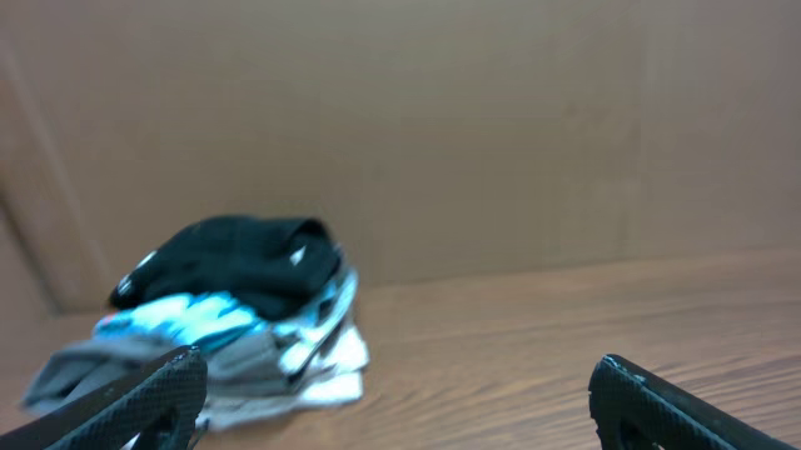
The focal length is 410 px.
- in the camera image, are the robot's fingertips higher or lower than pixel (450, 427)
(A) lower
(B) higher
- B
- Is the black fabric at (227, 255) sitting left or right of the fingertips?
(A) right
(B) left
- B
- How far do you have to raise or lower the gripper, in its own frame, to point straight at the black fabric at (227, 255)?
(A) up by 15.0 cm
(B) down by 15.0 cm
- B
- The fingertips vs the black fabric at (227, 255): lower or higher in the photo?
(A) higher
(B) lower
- B
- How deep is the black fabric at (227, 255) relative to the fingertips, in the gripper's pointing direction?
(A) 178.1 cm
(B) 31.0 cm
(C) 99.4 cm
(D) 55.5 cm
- B
